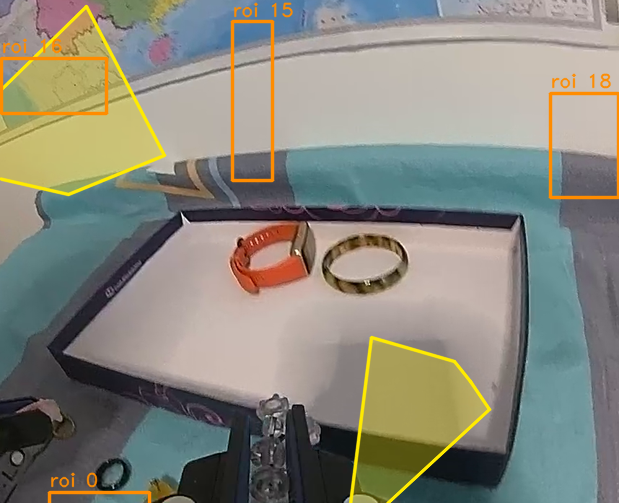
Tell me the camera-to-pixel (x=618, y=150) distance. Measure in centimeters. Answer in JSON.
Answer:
{"estimate_cm": 30.8}
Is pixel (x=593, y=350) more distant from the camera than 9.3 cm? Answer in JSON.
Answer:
{"estimate": true}
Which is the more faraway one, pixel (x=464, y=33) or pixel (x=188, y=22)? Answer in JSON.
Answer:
{"estimate": "pixel (x=188, y=22)"}
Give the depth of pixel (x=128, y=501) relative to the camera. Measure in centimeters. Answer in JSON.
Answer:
{"estimate_cm": 19.3}
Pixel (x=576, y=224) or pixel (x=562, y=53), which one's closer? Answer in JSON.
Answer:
{"estimate": "pixel (x=562, y=53)"}
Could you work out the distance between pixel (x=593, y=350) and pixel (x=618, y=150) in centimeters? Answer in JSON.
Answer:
{"estimate_cm": 20.2}
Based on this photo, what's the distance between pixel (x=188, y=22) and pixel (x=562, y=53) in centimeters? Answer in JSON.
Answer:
{"estimate_cm": 34.0}
